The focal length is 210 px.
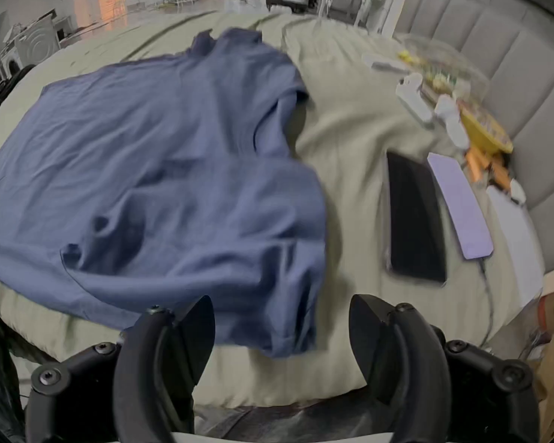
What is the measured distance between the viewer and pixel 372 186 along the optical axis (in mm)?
212

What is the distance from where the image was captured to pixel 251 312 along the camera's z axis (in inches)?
5.60

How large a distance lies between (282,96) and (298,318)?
249 millimetres

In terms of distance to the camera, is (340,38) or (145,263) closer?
(145,263)

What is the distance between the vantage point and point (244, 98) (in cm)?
25.3

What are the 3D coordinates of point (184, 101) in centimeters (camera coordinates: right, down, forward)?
(-12.9, -16.2, 24.5)

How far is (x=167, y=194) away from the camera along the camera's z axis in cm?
18.0

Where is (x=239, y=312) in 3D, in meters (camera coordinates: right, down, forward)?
(-0.027, 0.065, 0.143)

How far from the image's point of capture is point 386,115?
0.933 feet

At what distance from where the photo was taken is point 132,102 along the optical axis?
238 mm

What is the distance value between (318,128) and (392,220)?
5.58 inches

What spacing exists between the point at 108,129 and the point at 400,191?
376 mm

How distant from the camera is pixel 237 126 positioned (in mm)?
229

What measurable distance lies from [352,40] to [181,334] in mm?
802

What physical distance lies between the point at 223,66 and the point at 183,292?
1.180 feet

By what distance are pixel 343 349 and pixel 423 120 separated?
1.236 ft

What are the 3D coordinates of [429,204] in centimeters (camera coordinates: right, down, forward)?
(17.6, -1.6, 20.4)

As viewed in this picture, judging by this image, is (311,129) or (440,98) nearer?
(311,129)

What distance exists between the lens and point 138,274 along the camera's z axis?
14.6 cm

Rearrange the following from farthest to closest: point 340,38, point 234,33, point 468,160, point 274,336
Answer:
1. point 340,38
2. point 234,33
3. point 468,160
4. point 274,336

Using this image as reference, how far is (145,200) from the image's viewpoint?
0.175 meters

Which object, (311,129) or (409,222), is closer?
(409,222)

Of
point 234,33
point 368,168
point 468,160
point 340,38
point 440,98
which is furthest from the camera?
point 340,38
